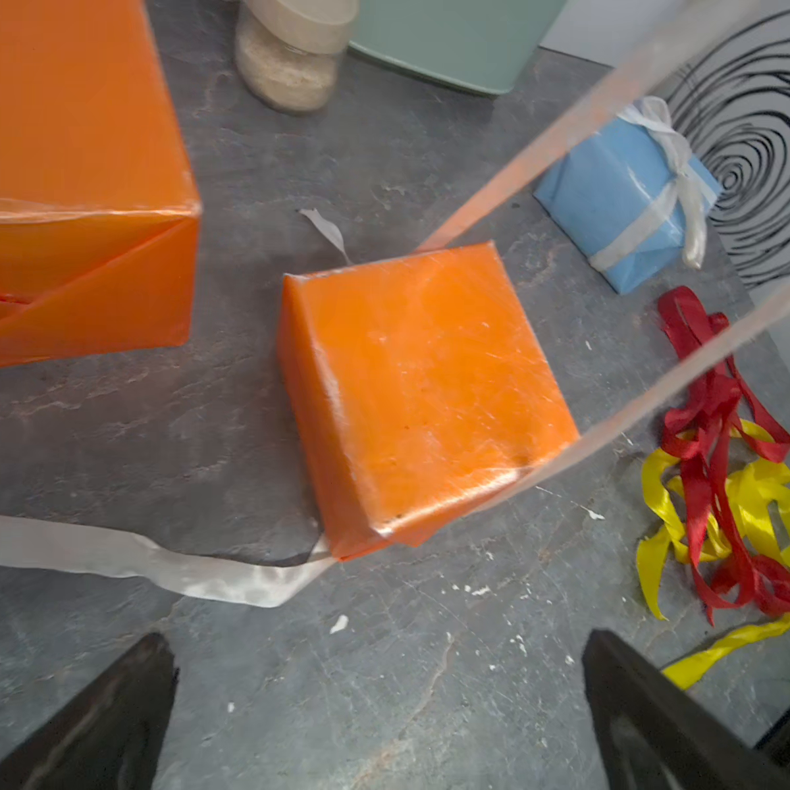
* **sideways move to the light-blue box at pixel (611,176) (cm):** right by 21.3
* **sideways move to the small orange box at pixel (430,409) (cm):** right by 2.8
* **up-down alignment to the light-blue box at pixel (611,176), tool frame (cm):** up by 7.6
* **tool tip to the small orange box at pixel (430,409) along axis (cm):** 13.6
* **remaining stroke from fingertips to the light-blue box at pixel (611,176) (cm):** 37.8
